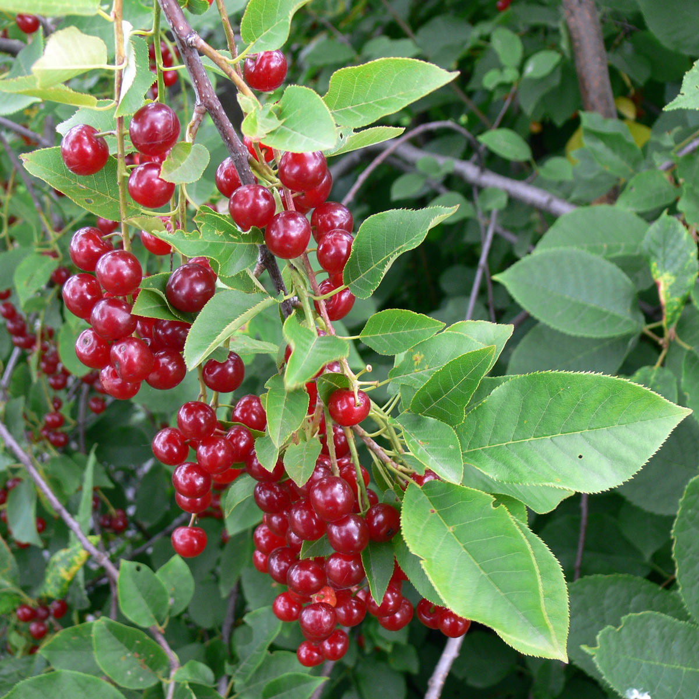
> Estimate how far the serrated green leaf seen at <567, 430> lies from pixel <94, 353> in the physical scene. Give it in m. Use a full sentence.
The distance of pixel <94, 353> from the serrated green leaf seen at <567, 430> is about 0.102 m.
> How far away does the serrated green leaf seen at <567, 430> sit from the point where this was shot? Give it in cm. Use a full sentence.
The z-distance from the camera to the serrated green leaf seen at <567, 430> is 17.0 cm.
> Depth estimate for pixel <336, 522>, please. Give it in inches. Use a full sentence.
Pixel <336, 522> has a depth from the camera of 6.9 in.
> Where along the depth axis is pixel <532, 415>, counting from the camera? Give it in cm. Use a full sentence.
In this image, the depth of pixel <532, 415> is roughly 17.2 cm.
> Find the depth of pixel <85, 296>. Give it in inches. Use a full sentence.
The camera is separated from pixel <85, 296> by 7.1 in.
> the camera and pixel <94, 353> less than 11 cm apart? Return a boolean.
False
